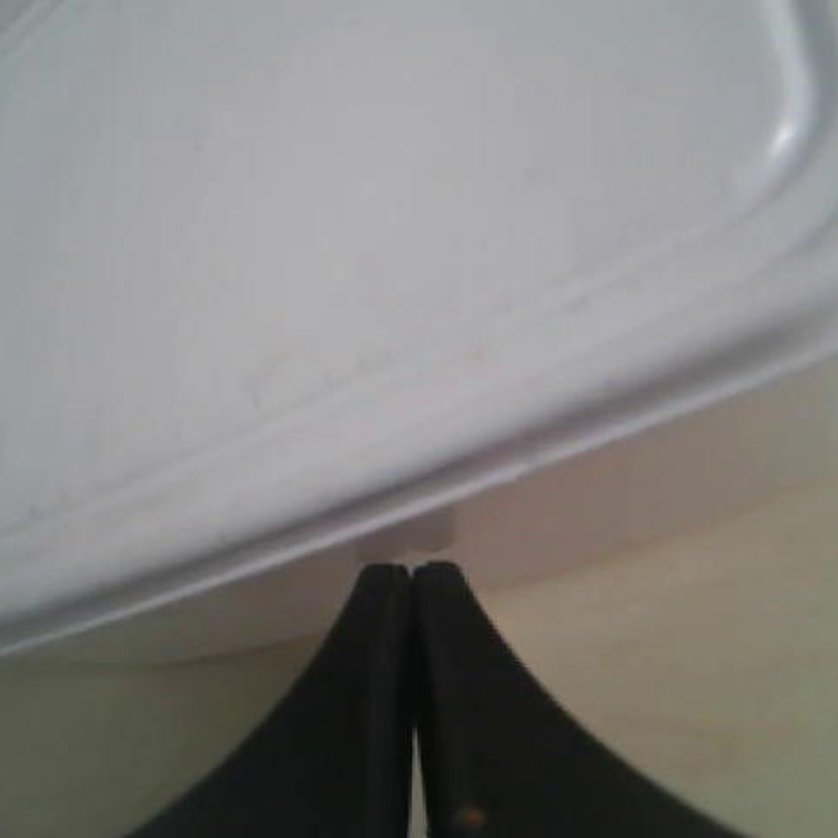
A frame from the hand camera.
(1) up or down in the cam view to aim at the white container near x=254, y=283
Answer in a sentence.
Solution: For pointing at the white container near x=254, y=283, the required shift in the wrist image is up.
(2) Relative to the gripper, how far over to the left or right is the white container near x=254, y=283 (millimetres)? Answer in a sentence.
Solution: The lateral move that lines the hand up with the white container near x=254, y=283 is 21mm to the left.
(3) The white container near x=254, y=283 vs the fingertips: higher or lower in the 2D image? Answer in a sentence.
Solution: In the 2D image, the white container near x=254, y=283 appears higher than the fingertips.
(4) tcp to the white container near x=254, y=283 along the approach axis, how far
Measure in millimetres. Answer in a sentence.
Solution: The remaining forward travel before the fingers are even with the white container near x=254, y=283 is 14mm.
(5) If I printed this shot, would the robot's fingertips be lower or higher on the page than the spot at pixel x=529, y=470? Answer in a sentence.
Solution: In the shot, the robot's fingertips appear lower than the spot at pixel x=529, y=470.
